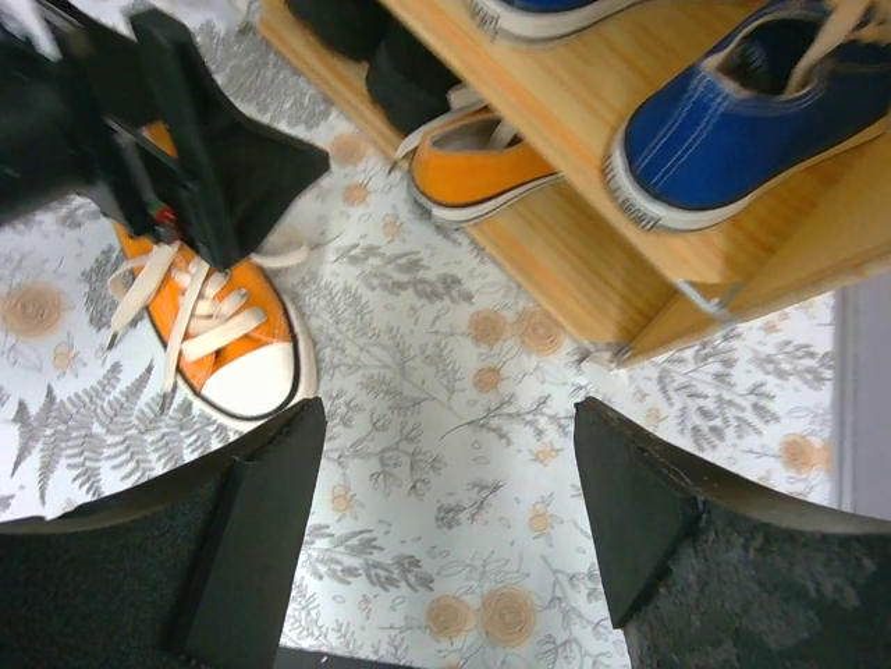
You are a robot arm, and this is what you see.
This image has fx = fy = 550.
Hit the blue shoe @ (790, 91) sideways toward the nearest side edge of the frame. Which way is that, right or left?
right
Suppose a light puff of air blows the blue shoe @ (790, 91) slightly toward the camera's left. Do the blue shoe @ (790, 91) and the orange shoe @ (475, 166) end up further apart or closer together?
closer together
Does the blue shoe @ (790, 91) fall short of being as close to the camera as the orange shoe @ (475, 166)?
no
